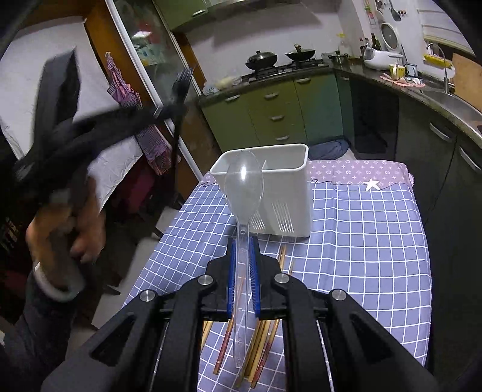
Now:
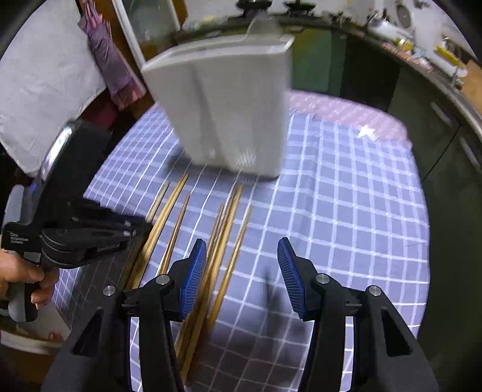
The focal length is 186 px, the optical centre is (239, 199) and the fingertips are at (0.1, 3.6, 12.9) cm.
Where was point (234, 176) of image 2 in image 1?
[279, 239]
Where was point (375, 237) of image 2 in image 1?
[381, 267]
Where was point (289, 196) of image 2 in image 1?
[318, 249]
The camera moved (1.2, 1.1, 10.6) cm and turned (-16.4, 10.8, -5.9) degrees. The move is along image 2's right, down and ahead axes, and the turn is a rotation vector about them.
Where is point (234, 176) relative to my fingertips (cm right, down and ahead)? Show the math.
Match in image 1: (279, 239)
Lens distortion: too large to triangulate
Depth by eye ≈ 24.2 cm
Right of the camera = (x - centre x) · depth / focal length = (234 - 239) · 24.2 / 186 = -0.7 cm
Down from the camera = (y - centre y) · depth / focal length = (176 - 199) · 24.2 / 186 = -3.0 cm
Offset = (right, down, depth) - fingertips = (-0.7, -3.0, 24.2) - (0.1, 3.6, 12.9) = (-0.8, -6.6, 11.3) cm
Is that point where the fingertips would close? no
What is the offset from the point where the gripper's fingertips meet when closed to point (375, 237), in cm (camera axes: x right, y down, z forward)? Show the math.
Match in image 1: (381, 267)
Lens distortion: too large to triangulate
Depth by eye ≈ 17.0 cm
Right of the camera ≈ 15.8 cm
Down from the camera ≈ 4.5 cm
Offset = (right, down, depth) - fingertips = (15.8, 4.5, 17.0) - (0.1, 3.6, 12.9) = (15.7, 0.9, 4.1) cm
Is that point where the fingertips would close? no
